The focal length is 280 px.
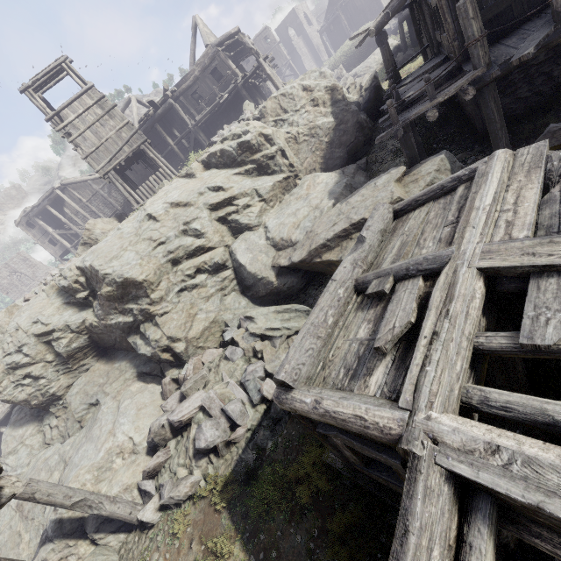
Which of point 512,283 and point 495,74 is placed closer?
point 512,283

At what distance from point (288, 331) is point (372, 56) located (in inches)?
1367

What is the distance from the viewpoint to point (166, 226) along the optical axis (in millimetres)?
12094

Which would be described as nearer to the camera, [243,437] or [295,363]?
[295,363]

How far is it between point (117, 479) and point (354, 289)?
9.72 meters

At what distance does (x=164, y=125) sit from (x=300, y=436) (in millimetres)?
27060

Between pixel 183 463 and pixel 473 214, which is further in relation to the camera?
pixel 183 463

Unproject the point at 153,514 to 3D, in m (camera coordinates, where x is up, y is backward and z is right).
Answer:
(-6.50, -7.80, -3.52)

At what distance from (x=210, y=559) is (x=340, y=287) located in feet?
21.7

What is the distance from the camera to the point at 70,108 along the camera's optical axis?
16.2 metres

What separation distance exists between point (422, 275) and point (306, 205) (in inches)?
346

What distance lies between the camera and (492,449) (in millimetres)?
2043

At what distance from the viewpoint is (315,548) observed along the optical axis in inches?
205

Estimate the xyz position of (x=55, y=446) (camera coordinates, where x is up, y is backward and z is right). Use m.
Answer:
(-7.44, -12.57, -10.08)

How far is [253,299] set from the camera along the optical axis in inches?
471

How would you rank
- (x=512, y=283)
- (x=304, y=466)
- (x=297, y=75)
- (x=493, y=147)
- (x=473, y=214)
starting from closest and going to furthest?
1. (x=512, y=283)
2. (x=473, y=214)
3. (x=304, y=466)
4. (x=493, y=147)
5. (x=297, y=75)

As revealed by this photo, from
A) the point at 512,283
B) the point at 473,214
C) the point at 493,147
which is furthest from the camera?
the point at 493,147

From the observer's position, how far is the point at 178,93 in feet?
76.3

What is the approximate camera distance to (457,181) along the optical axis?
4.96m

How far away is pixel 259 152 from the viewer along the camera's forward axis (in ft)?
45.8

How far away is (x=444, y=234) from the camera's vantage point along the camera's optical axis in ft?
14.3

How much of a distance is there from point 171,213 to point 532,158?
39.3ft

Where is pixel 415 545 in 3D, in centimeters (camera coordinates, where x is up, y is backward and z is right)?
(-193, -204, 98)
